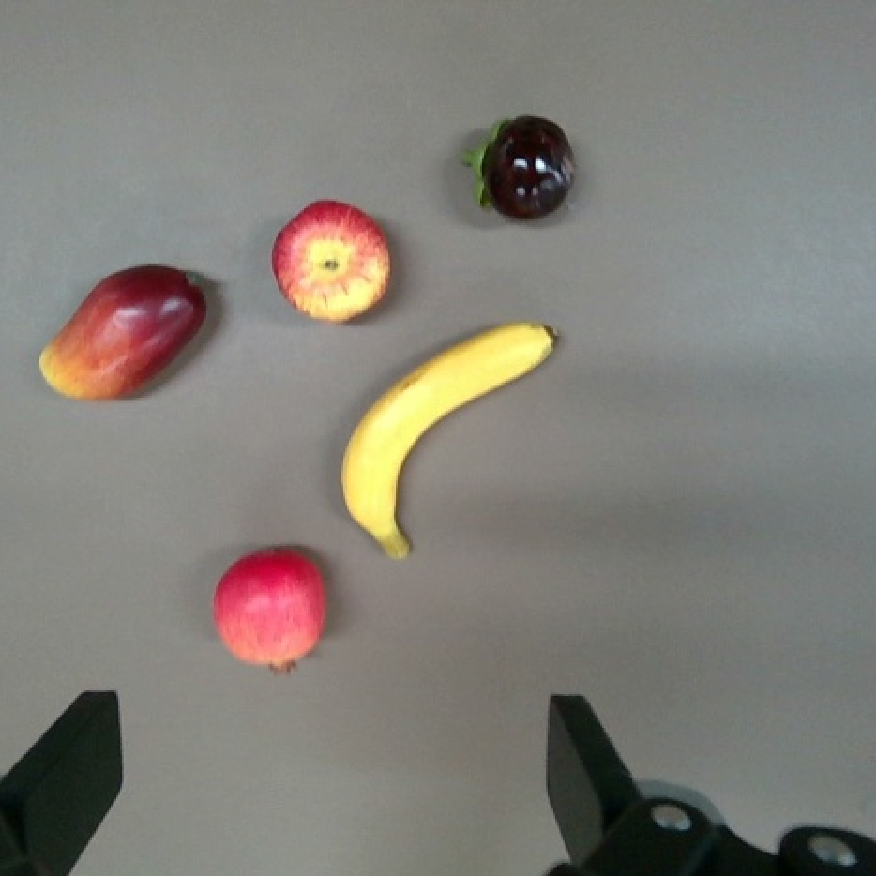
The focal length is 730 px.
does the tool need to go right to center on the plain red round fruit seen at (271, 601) nope
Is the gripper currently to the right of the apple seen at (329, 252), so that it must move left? yep
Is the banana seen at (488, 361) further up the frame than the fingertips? yep
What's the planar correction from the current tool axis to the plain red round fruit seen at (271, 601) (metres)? 0.062 metres to the left / 0.060 metres down
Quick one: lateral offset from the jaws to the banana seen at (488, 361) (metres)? 0.081 metres to the right
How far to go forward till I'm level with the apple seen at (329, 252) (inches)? 11.4 inches
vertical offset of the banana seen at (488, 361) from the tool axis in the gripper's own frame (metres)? 0.098 metres up
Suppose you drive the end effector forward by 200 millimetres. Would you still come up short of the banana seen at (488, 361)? yep
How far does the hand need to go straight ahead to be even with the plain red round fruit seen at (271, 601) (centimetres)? 31.4 centimetres
